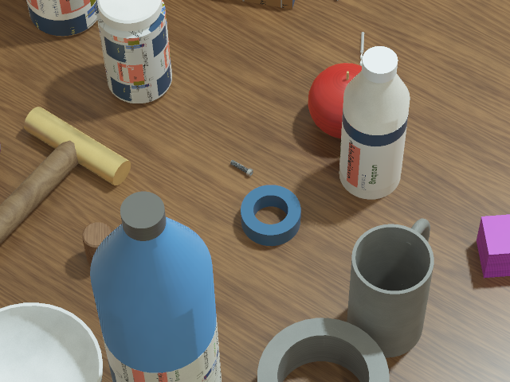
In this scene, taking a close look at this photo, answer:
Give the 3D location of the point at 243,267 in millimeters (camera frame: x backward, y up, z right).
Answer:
(-1299, -70, -10)

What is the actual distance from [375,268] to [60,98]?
1.235ft

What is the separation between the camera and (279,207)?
133.3cm

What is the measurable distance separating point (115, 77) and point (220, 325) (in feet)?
0.898

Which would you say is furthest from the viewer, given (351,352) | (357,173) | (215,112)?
(215,112)

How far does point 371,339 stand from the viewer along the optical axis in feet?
3.945

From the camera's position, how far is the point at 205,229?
4.340 feet

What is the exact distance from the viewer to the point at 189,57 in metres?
1.437

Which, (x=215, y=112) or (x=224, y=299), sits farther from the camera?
(x=215, y=112)

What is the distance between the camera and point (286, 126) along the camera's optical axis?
1.388m

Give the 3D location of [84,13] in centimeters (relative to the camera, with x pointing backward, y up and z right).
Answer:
(-143.3, 17.8, -17.1)

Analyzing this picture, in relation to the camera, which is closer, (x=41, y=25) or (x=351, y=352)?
(x=351, y=352)

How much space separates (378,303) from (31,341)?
1.015 ft

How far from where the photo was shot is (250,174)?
1.354m

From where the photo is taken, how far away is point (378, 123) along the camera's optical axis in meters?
1.240

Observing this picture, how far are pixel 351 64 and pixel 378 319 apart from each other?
0.276 meters

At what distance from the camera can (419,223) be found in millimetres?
1210
